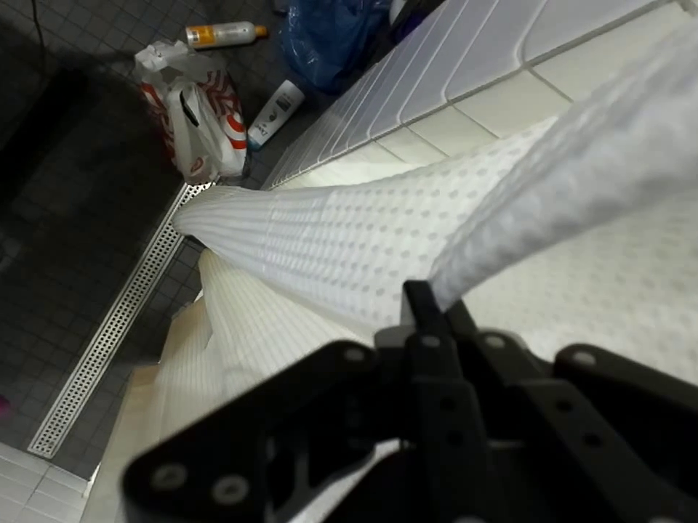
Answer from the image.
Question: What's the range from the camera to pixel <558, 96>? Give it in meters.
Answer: Roughly 0.233m.

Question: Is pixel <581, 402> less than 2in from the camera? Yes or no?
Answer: No.

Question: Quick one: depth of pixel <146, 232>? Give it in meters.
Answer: The camera is 1.418m from pixel <146, 232>.

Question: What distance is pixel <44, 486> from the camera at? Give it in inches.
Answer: That's 53.2in.

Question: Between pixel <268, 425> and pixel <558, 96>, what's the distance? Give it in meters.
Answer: Best guess: 0.201m.

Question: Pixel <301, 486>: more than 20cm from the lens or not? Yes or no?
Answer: No.

